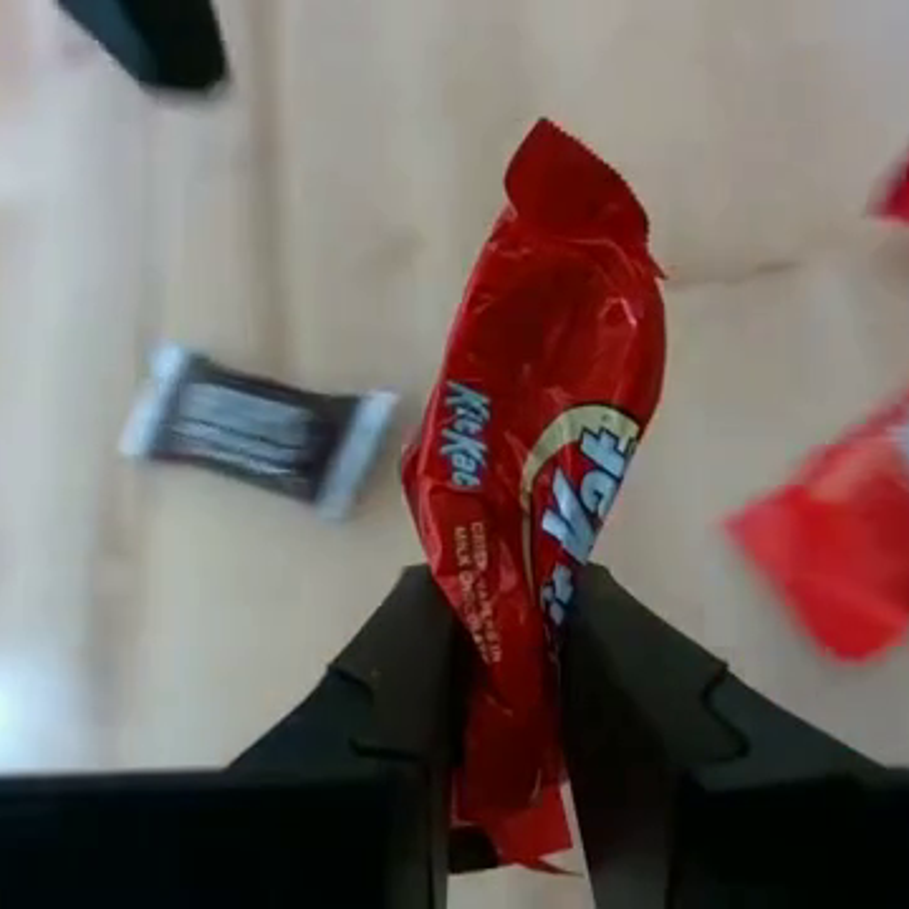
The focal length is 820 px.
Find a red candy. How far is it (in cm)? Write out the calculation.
Position in the image: (541, 405)
Endpoints: (454, 812), (587, 151)
Apparent span = √((587 − 454)² + (812 − 151)²) = 674 px
Real span ≈ 7.7 cm
Depth = focal length × real span ÷ apparent span = 820 × 7.7 ÷ 674 = 9.4 cm
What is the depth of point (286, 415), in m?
0.20
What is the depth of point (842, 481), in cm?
14.6
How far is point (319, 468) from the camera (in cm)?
19.4
